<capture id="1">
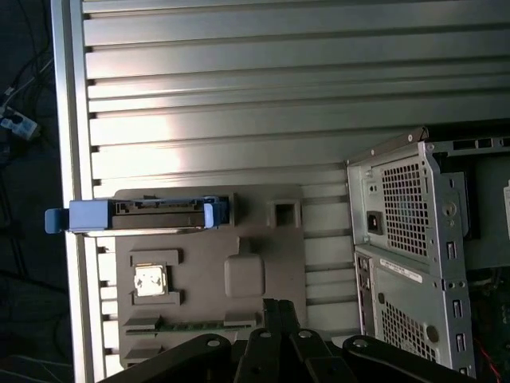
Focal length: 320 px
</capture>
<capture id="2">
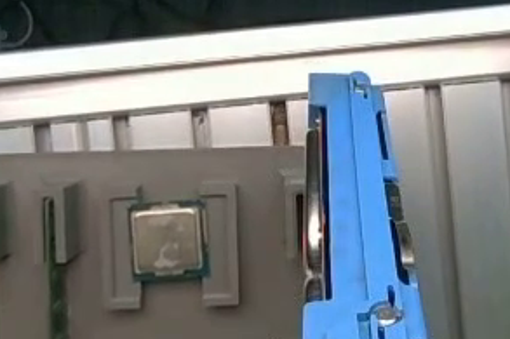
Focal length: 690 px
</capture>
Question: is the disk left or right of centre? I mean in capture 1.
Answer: left

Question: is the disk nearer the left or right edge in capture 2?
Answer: right

